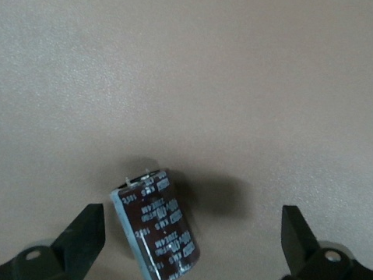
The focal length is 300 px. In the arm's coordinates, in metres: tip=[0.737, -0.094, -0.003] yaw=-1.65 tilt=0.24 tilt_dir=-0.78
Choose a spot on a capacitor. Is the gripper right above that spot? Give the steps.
Capacitor: pixel (157, 226)
Going straight down, the gripper lands at: (193, 222)
Offset right in the picture ≈ -0.020 m
Offset up in the picture ≈ 0.006 m
Picture right, in the arm's axes = (cos(yaw), sin(yaw)) = (cos(-1.65), sin(-1.65)) = (-0.079, -0.997)
Picture up, in the arm's axes = (-sin(yaw), cos(yaw)) = (0.997, -0.079)
Move = offset right × picture right + offset up × picture up = -0.020 × (-0.079, -0.997) + 0.006 × (0.997, -0.079) = (0.008, 0.019) m
New position = tip + move = (0.737, -0.094) + (0.008, 0.019) = (0.745, -0.075) m
Distance to move = √(0.008² + 0.019²) = 0.021 m
Lined up (within 0.02 m)? 0.021 ≥ 0.02, so no
